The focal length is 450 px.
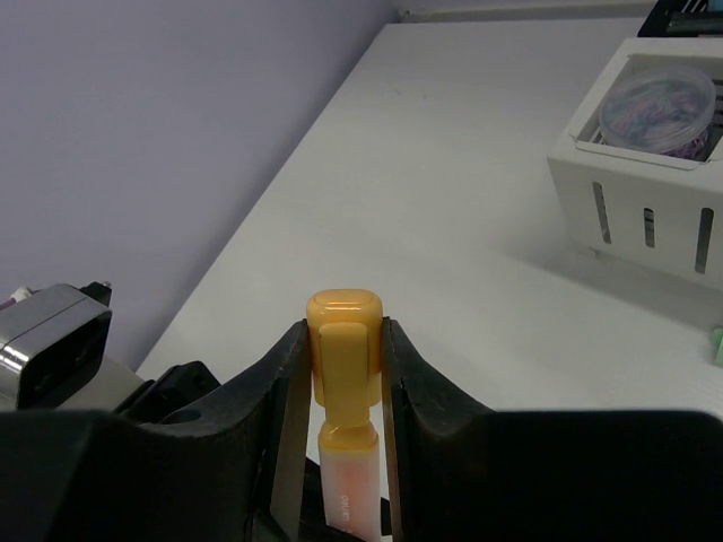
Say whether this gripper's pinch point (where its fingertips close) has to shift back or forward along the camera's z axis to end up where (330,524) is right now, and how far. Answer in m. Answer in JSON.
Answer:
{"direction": "forward", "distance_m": 0.025}

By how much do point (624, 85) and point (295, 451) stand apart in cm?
30.8

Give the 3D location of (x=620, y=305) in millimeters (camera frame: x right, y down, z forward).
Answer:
(202, 24, 349)

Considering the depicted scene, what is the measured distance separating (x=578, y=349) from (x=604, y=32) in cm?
36.5

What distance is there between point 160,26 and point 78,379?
51.5 centimetres

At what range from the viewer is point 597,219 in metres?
0.32

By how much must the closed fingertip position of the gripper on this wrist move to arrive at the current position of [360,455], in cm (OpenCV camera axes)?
(0.4, 4.6, 1.1)

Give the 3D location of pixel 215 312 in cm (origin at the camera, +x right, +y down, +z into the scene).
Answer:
(-20.5, 5.2, 61.5)

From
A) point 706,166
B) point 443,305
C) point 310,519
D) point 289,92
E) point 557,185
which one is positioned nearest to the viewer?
point 310,519

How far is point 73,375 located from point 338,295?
0.371 feet

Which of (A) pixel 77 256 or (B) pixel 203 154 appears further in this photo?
(B) pixel 203 154

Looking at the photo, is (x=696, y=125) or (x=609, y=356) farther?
(x=609, y=356)

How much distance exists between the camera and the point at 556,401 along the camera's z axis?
34.1cm

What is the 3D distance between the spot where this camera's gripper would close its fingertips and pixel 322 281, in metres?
0.39

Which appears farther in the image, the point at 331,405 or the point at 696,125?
the point at 696,125

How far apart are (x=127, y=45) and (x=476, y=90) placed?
420mm

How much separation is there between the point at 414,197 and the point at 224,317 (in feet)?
0.97

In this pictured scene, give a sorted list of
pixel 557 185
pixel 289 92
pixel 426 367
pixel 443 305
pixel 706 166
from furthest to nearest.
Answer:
pixel 289 92
pixel 443 305
pixel 557 185
pixel 706 166
pixel 426 367

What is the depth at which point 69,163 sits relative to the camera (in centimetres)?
52.3

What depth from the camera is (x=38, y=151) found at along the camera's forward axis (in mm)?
500

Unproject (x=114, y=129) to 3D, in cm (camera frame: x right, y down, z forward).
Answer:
(-30.5, -17.8, 54.2)

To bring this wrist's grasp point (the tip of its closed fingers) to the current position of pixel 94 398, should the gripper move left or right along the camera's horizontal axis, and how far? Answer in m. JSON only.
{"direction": "left", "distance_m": 0.112}

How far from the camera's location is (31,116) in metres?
0.48

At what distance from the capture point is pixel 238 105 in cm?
63.3

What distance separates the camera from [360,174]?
588 millimetres

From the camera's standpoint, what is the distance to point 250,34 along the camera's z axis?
60.8cm

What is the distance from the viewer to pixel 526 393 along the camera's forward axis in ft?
1.17
